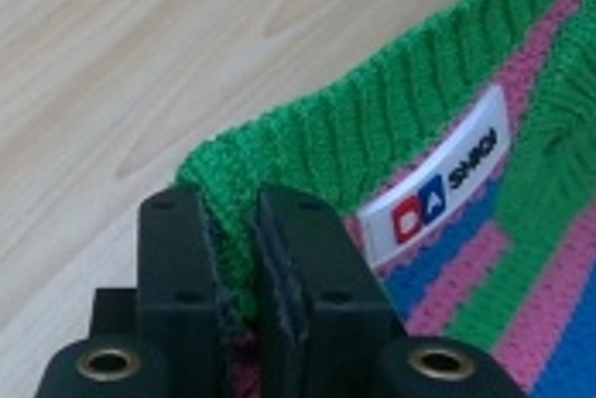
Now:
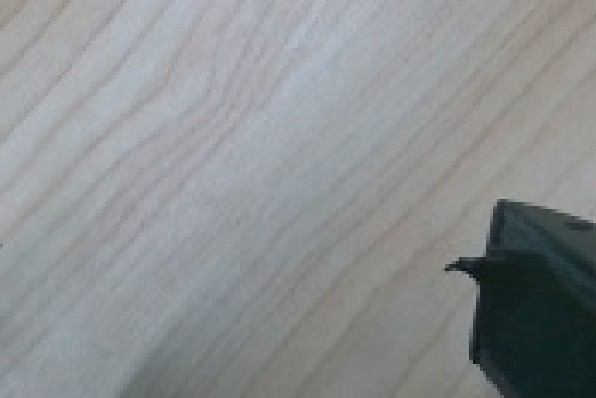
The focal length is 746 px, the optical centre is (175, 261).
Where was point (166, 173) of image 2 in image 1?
out of view
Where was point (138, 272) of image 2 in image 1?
out of view
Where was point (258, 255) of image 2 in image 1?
out of view
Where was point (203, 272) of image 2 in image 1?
out of view
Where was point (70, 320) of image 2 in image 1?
out of view
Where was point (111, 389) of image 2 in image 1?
out of view
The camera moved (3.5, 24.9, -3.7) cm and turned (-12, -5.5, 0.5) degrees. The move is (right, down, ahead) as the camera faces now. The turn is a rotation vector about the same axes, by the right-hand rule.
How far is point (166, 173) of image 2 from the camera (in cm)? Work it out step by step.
In image 1: out of view, so can't triangulate
Depth ≈ 13.8 cm
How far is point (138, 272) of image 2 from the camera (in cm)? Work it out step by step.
In image 1: out of view, so can't triangulate
Depth ≈ 13.3 cm
